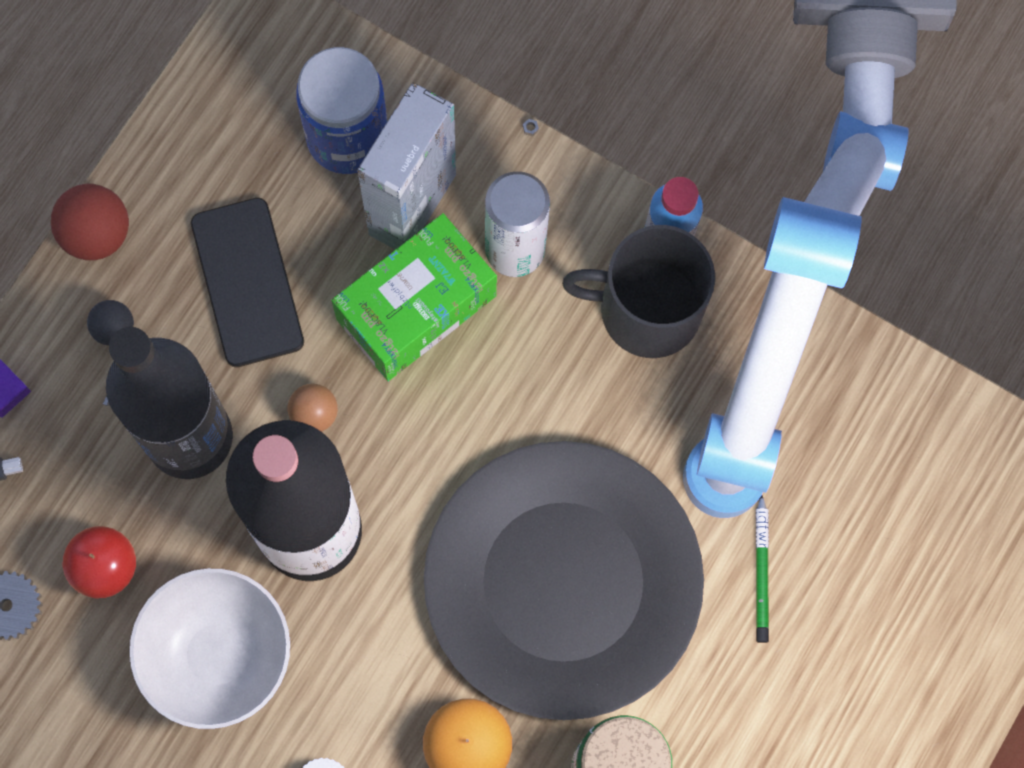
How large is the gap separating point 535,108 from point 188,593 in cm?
101.6

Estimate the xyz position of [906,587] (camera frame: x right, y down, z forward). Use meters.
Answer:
(0.336, 0.173, 1.704)

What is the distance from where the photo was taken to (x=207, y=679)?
1.672 metres

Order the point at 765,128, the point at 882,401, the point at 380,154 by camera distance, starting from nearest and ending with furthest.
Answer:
the point at 380,154 → the point at 882,401 → the point at 765,128

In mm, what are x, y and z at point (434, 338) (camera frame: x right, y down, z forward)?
(-67, -39, 1727)

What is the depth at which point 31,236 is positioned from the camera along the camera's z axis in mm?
2439

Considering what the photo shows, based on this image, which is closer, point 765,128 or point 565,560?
point 565,560

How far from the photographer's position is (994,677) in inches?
66.42

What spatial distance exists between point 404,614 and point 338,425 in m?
0.174

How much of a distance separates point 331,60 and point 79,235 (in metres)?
0.263

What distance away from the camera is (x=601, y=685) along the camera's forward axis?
166.7 cm

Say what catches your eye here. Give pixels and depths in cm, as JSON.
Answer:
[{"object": "phone", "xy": [247, 282], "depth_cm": 175.1}, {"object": "bottle", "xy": [295, 499], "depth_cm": 144.3}]

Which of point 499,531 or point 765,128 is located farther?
point 765,128

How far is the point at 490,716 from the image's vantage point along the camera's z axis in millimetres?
1616

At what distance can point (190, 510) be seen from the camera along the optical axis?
1710 mm

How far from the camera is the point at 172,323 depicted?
1.749 m

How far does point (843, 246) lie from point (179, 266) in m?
0.638

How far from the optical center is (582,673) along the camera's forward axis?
5.493 ft
